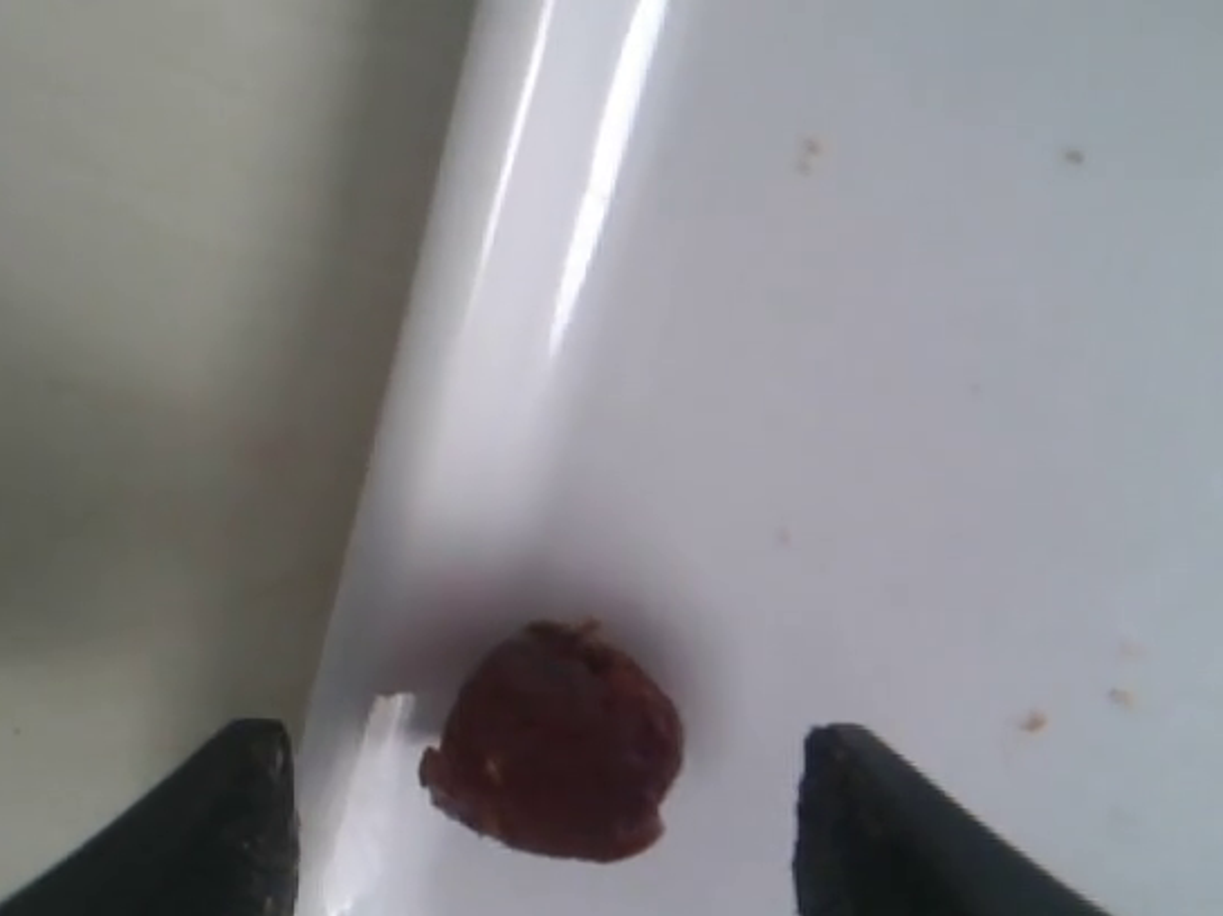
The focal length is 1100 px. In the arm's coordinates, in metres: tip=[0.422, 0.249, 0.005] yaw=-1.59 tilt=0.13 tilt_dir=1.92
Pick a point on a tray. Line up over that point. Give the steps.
Tray: pixel (831, 364)
Going straight down, the gripper lands at: (542, 780)
Error right in the image ≈ 0.029 m
Error up in the image ≈ 0.042 m
Image right, in the arm's axes = (cos(yaw), sin(yaw)) = (cos(-1.59), sin(-1.59)) = (-0.019, -1.000)
Image up, in the arm's axes = (-sin(yaw), cos(yaw)) = (1.000, -0.019)
Move = error right × image right + error up × image up = 0.029 × (-0.019, -1.000) + 0.042 × (1.000, -0.019) = (0.041, -0.030) m
Target = tip + move = (0.422, 0.249) + (0.041, -0.030) = (0.463, 0.219) m
Length of the move = √(0.041² + (-0.030)²) = 0.051 m
Already lined up (within 0.02 m)? 0.051 ≥ 0.02, so no
